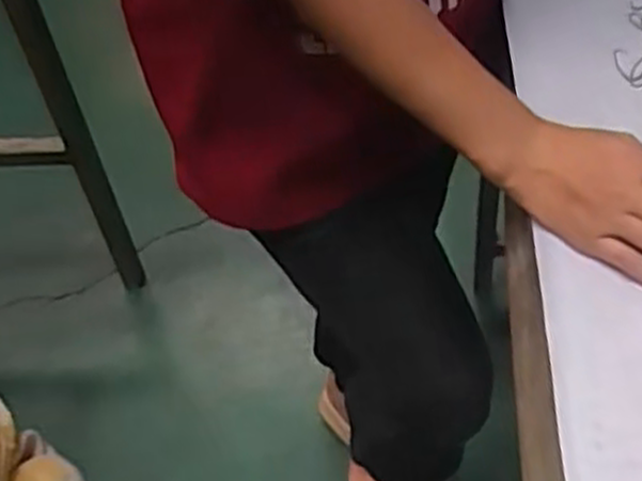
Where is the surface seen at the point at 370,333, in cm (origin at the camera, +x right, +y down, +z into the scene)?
(4.6, 8.2, 77.0)

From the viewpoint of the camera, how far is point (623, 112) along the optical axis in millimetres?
574

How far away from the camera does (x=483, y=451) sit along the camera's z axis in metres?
1.17

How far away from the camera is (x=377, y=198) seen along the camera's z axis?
0.70 metres

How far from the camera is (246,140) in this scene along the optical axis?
26.11 inches

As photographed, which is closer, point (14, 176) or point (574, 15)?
point (574, 15)

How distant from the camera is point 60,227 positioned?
5.079 feet

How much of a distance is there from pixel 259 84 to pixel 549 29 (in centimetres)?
22.9

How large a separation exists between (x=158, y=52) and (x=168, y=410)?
2.909 ft

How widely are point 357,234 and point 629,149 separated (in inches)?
11.06

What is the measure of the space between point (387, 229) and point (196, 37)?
8.86 inches

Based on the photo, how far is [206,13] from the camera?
58.7cm

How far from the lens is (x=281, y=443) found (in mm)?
1336

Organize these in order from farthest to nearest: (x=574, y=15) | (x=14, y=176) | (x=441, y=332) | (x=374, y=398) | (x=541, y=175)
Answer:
(x=14, y=176)
(x=374, y=398)
(x=441, y=332)
(x=574, y=15)
(x=541, y=175)

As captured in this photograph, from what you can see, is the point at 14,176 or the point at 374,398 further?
the point at 14,176

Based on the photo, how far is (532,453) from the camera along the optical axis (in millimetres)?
490

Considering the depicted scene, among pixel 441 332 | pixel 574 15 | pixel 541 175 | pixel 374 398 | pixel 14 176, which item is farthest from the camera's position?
pixel 14 176

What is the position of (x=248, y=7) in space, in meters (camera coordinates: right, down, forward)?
(-0.048, -0.156, 0.569)

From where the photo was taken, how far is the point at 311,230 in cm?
68.1

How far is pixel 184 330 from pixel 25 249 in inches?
12.66

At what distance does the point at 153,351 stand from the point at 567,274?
109.4cm

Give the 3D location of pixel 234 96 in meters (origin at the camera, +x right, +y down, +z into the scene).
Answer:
(-0.063, -0.108, 0.638)
